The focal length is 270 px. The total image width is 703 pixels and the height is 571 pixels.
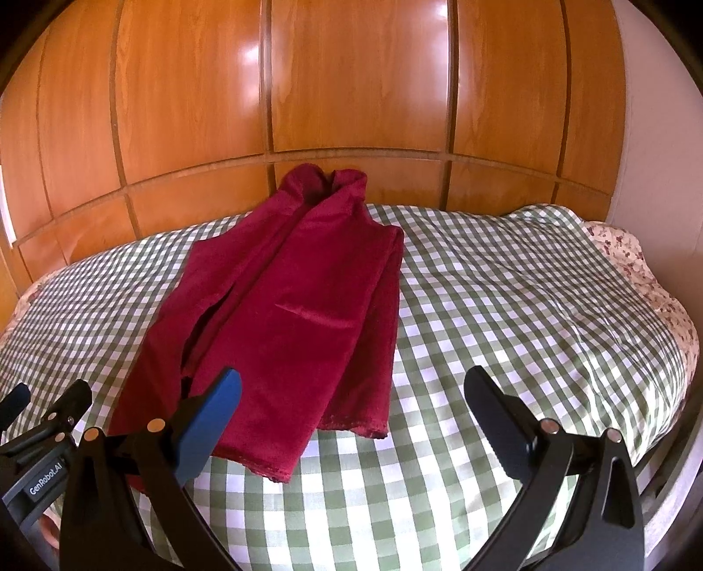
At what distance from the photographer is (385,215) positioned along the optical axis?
527 mm

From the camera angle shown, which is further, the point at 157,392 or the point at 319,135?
the point at 319,135

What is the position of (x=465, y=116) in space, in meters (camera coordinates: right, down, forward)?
(0.258, -0.412, 0.484)

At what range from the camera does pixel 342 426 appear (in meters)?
0.190

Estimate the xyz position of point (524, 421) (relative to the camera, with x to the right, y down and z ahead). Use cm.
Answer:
(5.3, 3.8, 6.6)

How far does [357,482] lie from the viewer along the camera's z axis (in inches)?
6.51

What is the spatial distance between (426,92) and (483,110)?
0.150 metres

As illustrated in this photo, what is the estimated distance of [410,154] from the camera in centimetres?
54.0

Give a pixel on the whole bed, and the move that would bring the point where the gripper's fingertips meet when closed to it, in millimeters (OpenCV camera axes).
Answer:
(527, 308), offset (248, -21, 201)

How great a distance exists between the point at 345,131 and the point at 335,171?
94mm

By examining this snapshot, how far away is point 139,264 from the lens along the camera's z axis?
0.433 meters

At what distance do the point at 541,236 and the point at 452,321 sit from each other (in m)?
0.424

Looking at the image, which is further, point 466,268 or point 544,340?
point 466,268

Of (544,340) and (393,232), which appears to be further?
(393,232)

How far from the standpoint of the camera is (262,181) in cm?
53.6

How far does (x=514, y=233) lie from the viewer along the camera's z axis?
52.0 centimetres

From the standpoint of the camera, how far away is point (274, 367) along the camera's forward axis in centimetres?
20.5

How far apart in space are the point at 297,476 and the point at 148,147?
68.1 cm
